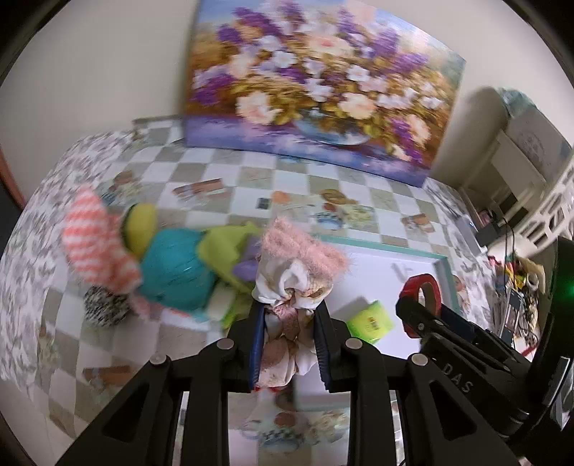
Prompt: What's the camera's distance to point (161, 292)? Give it in centimetres.
Response: Approximately 17.8 cm.

Prompt: Quick one: depth of point (212, 214)? Give it in centimetres.
Response: Somewhere near 33.7 cm.

Prompt: Work out how far point (135, 139) is from the camera's viewpoint. Give it in centimetres.
Response: 41.9 cm from the camera.

